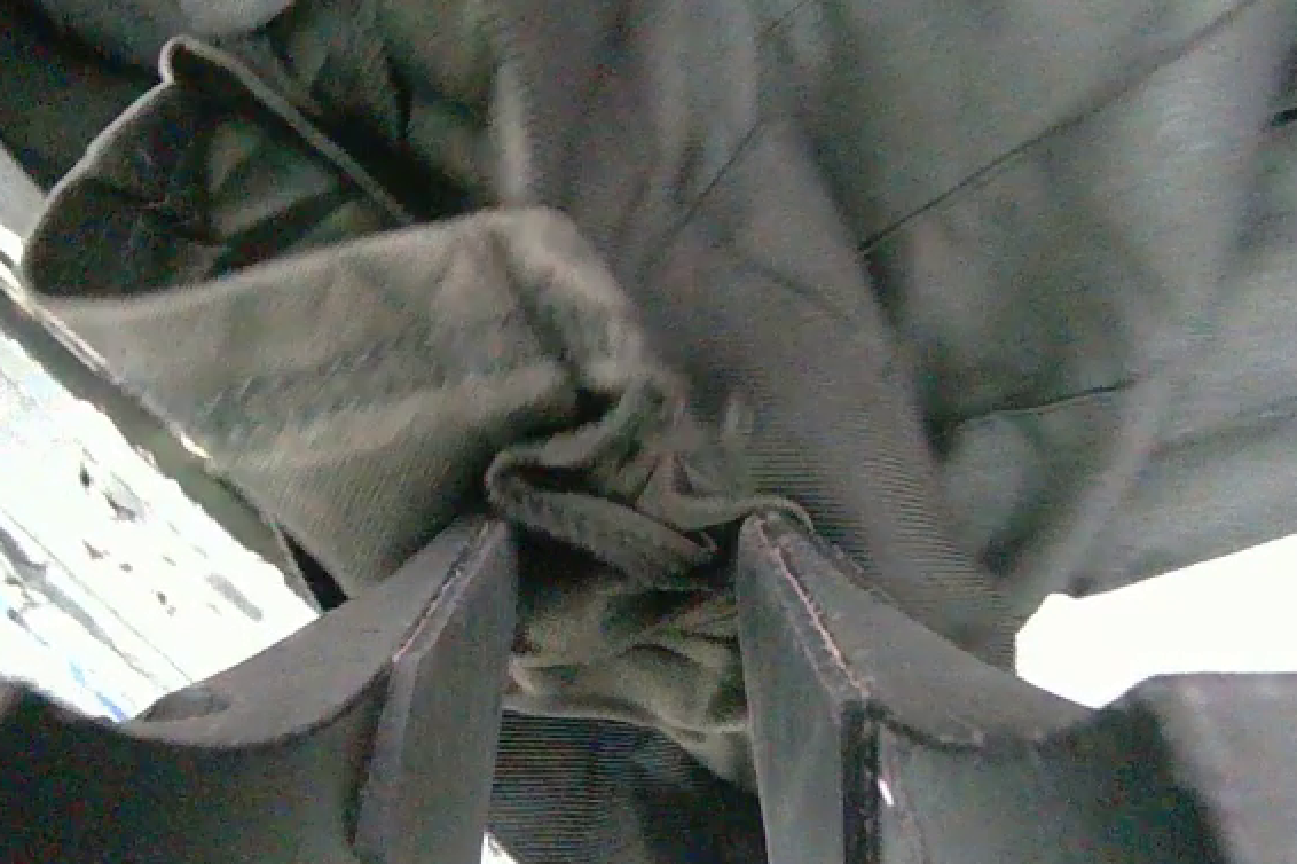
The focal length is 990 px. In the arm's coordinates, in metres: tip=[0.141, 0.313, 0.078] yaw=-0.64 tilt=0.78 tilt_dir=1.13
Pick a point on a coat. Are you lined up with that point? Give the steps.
Coat: pixel (622, 532)
Spot straight below the gripper: (621, 526)
Gap right in the image: about 0.003 m
Gap up in the image: about 0.002 m
Image right, in the arm's axes = (cos(yaw), sin(yaw)) = (cos(-0.64), sin(-0.64)) = (0.802, -0.597)
Image up, in the arm's axes = (-sin(yaw), cos(yaw)) = (0.597, 0.802)
Move = gap right * image right + gap up * image up = 0.003 * (0.802, -0.597) + 0.002 * (0.597, 0.802) = (0.004, 0.000) m
Goal = tip + move = (0.141, 0.313) + (0.004, 0.000) = (0.145, 0.313) m
Distance to move = sqrt(0.004^2 + 0.000^2) = 0.004 m
Lined up (within 0.02 m)? 0.004 < 0.02, so yes
